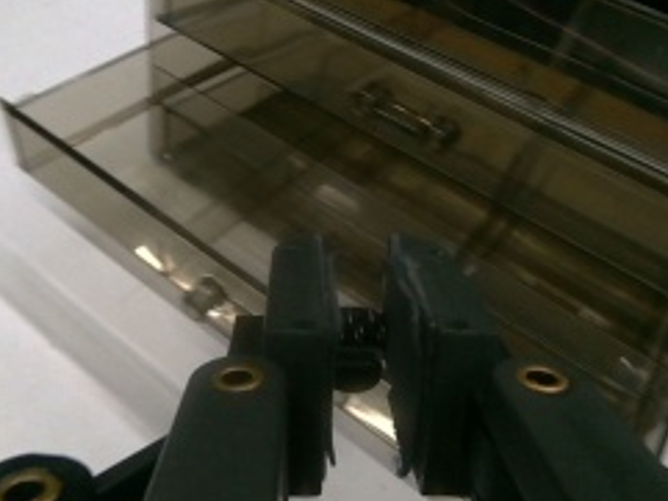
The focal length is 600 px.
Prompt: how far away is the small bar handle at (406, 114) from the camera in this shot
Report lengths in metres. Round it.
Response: The depth is 0.19 m.

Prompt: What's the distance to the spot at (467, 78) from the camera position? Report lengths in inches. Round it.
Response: Approximately 7 in.

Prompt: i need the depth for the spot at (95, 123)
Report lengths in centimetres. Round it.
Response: It's about 23 cm away.

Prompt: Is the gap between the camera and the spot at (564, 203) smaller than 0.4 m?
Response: yes

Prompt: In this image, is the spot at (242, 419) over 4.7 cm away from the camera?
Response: yes

